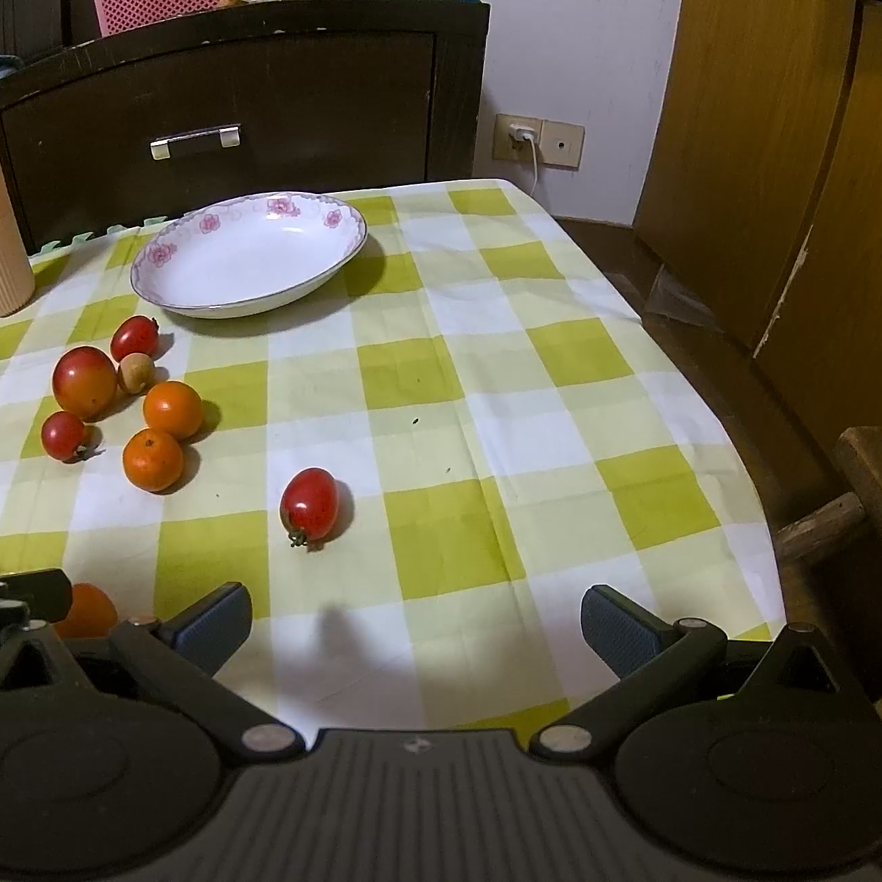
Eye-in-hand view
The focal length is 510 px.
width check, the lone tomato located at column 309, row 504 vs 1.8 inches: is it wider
no
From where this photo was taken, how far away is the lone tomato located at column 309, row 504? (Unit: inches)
around 8.4 inches
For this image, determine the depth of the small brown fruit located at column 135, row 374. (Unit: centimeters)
around 27.0 centimeters
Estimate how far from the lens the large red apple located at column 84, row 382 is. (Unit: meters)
around 0.245 meters
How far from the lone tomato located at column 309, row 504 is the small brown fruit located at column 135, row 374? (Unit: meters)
around 0.155 meters
